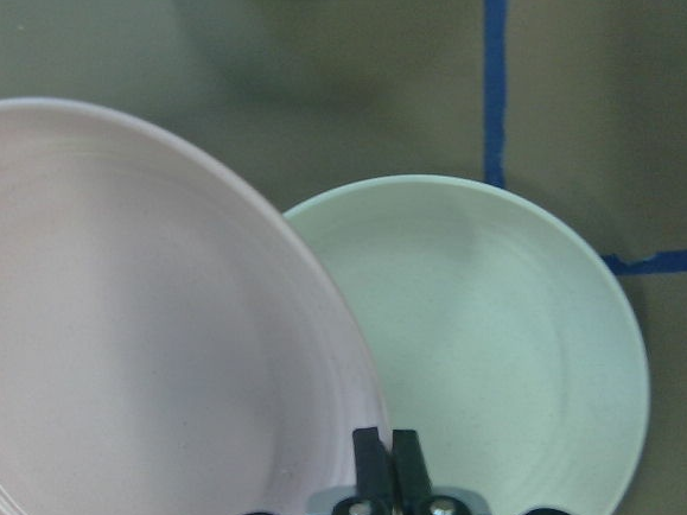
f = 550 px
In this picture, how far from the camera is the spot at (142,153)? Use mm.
~160 mm

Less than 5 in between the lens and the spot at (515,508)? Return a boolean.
false

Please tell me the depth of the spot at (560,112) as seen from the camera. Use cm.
~24.3 cm

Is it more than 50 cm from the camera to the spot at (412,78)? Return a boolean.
false

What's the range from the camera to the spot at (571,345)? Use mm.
~247 mm

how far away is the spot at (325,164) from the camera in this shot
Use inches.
~10.0 in

